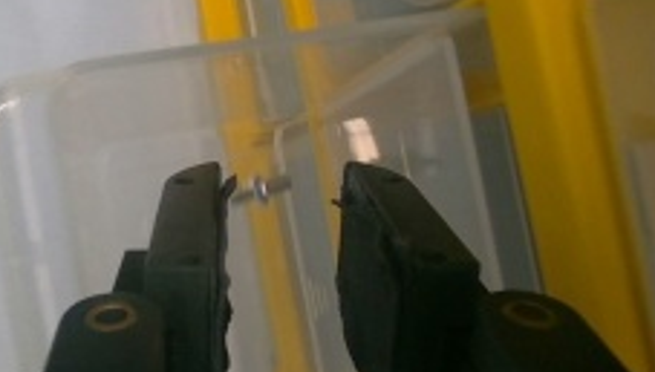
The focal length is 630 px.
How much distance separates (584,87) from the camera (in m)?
0.10

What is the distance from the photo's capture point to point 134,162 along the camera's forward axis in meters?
0.28

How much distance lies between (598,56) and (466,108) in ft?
0.08

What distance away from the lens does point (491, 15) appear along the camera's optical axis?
0.10 meters

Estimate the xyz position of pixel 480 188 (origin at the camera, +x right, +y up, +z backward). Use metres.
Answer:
(0.026, 0.000, -0.116)

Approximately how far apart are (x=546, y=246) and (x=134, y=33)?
231 millimetres

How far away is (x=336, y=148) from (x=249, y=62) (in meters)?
0.07

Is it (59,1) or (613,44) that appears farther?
(59,1)

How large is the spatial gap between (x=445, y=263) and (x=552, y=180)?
31 mm

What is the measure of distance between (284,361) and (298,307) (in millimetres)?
31

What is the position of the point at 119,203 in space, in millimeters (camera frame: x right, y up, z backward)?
(-95, -8, -275)

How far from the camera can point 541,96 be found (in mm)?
99

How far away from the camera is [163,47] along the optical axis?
0.936 ft

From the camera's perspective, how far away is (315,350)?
10.44 inches

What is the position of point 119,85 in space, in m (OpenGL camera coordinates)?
(-0.035, 0.017, -0.101)

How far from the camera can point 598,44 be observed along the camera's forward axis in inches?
3.74

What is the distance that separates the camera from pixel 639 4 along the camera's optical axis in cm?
9.3

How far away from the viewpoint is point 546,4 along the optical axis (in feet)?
0.32

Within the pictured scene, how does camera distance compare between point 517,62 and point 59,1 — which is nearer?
point 517,62

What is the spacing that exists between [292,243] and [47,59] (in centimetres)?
13.9
